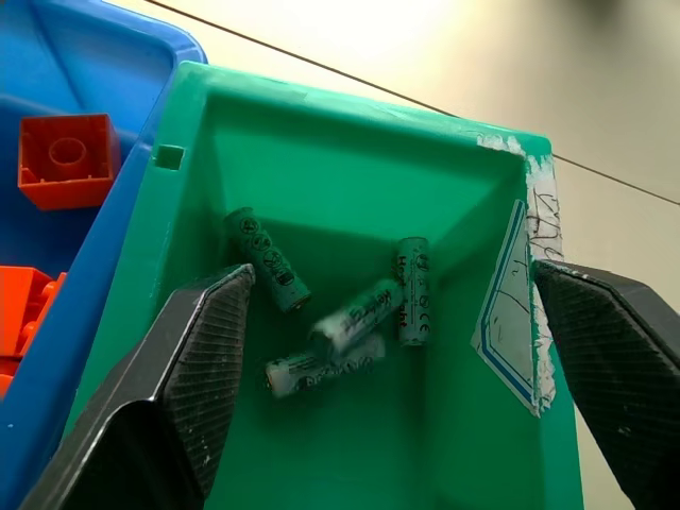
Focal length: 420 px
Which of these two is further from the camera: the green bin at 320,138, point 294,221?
Point 294,221, I'd say.

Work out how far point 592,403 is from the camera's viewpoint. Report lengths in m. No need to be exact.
Depth: 0.08m.

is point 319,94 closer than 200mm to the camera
yes

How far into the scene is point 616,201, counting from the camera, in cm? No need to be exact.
28cm from the camera.

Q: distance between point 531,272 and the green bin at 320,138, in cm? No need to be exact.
It's about 8cm.

